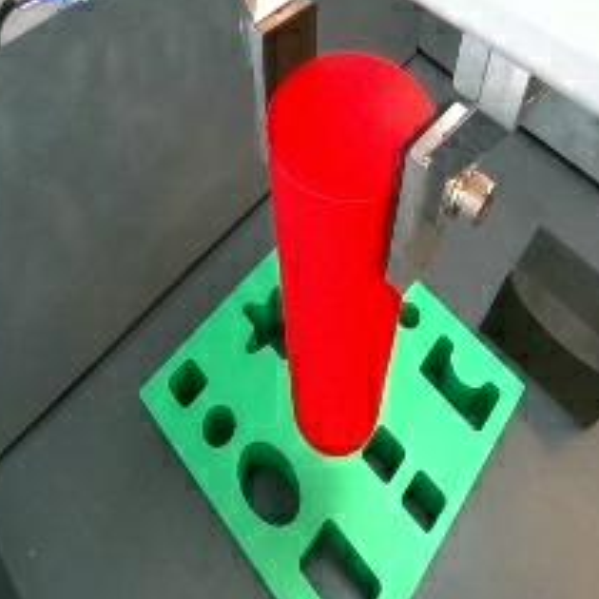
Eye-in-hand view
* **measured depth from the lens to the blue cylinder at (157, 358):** not in frame
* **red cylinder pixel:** (338, 252)
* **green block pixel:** (243, 392)
